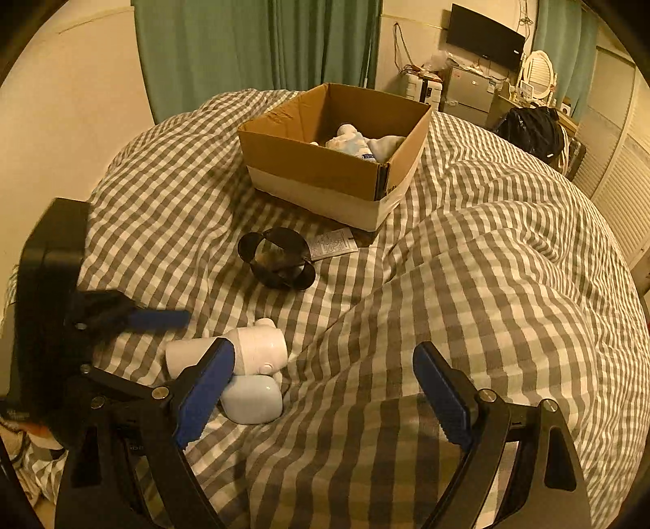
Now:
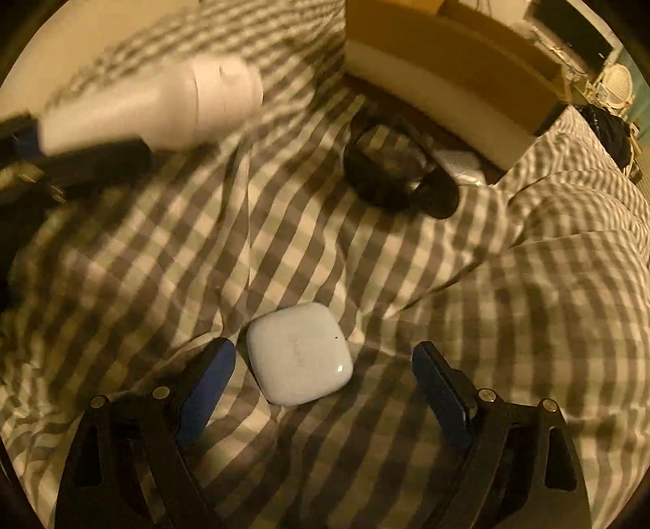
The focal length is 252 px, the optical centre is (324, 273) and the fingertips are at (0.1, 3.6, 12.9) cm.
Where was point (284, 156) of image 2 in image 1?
[217, 271]
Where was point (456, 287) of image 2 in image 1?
[329, 330]
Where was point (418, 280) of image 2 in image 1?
[304, 331]
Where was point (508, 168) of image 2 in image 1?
[373, 229]
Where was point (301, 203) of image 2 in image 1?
[231, 299]
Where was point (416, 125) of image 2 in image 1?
[306, 218]
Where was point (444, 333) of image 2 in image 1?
[319, 360]
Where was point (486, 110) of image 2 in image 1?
[339, 196]
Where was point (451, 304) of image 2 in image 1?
[323, 341]
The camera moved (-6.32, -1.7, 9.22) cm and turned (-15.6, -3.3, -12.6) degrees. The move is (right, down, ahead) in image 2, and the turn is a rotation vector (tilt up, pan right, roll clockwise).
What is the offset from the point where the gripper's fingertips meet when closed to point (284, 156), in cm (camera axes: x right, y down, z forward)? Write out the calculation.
Same point in image 1: (217, 271)
Lens distortion: too large to triangulate
Depth ≈ 15.0 cm
Right of the camera ≈ -2.6 cm
Down from the camera ≈ -7.6 cm
From the fingertips = (right, down, depth) − fingertips = (-2.6, -7.6, 15.0) − (0.1, 3.6, 12.9) = (-2.7, -11.2, 2.1) cm
Would the fingertips close on that exact spot? no
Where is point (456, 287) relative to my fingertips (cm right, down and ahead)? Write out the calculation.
Same point in image 1: (329, 330)
Lens distortion: too large to triangulate
Depth ≈ 13.2 cm
Right of the camera ≈ 7.6 cm
Down from the camera ≈ 0.9 cm
From the fingertips = (right, down, depth) − fingertips = (7.6, 0.9, 13.2) − (0.1, 3.6, 12.9) = (7.5, -2.7, 0.3) cm
Would the fingertips close on that exact spot? no
